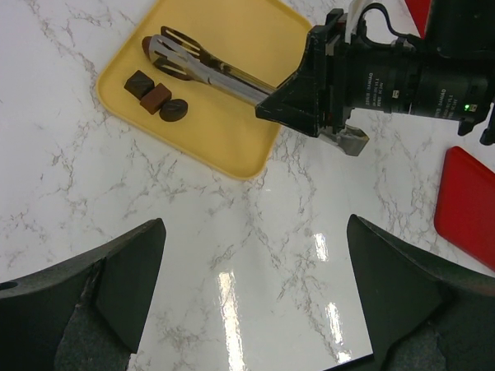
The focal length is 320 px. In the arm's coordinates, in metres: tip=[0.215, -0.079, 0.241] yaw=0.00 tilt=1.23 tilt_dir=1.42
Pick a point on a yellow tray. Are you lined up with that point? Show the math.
Yellow tray: at (246, 27)
Spot straight below the gripper: (176, 264)
Error right in the picture ≈ 0.075 m
Error up in the picture ≈ 0.345 m
Picture right, in the arm's axes = (cos(yaw), sin(yaw)) = (cos(0.00), sin(0.00)) = (1.000, 0.000)
Picture up, in the arm's axes = (-sin(yaw), cos(yaw)) = (0.000, 1.000)
Move = error right × picture right + error up × picture up = 0.075 × (1.000, 0.000) + 0.345 × (0.000, 1.000) = (0.075, 0.345) m
Target = tip + move = (0.215, -0.079) + (0.075, 0.345) = (0.290, 0.266) m
Length of the move = √(0.075² + 0.345²) = 0.353 m
Lined up (within 0.02 m)? 0.353 ≥ 0.02, so no
